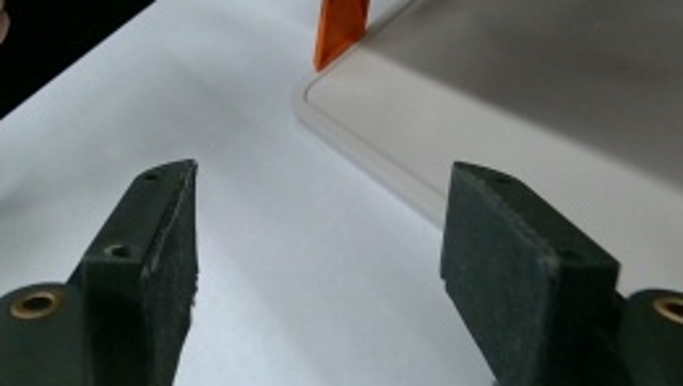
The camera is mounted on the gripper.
[request] How far from the camera would you say the point at (358, 152) is in cm? Digits only.
[reply] 30
[request] Between the point at (147, 11) and the point at (637, 178), what's the distance in cm? Digits only.
[reply] 49
[request] hey which is further back, the point at (254, 191) or the point at (637, 178)
[reply] point at (254, 191)
[request] i need the depth for the point at (621, 24)
(in cm) Digits only.
[reply] 29
[request] Please tell me the depth of the point at (303, 379) as seen from the camera. (in cm) Digits only.
[reply] 24
[request] I need to know which of the point at (217, 280) and the point at (147, 11) is farther from the camera.
[reply] point at (147, 11)
